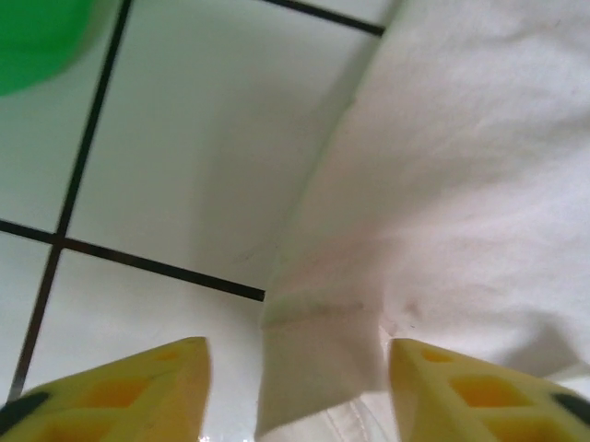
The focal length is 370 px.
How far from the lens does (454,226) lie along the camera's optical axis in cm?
12.8

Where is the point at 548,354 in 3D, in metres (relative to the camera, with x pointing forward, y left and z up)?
(0.129, -0.092, -0.047)

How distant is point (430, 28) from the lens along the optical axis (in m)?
0.128

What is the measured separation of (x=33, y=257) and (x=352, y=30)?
0.134 metres

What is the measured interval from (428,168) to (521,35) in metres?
0.059

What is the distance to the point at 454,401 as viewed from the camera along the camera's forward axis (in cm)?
6.2

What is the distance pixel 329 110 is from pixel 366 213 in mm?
38

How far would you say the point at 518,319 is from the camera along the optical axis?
0.423 ft

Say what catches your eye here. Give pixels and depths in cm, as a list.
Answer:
- sleeve hem (318, 342): 11.9 cm

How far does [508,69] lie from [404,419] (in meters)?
0.122

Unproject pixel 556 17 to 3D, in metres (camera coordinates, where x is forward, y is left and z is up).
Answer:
(0.130, -0.094, 0.074)

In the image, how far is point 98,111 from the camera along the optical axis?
123mm

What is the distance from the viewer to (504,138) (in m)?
0.129

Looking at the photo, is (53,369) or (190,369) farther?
(53,369)

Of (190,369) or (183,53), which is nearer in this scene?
(190,369)

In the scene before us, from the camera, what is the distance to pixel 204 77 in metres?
0.124

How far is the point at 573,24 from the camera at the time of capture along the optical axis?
13.0cm

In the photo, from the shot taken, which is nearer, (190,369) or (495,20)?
(190,369)
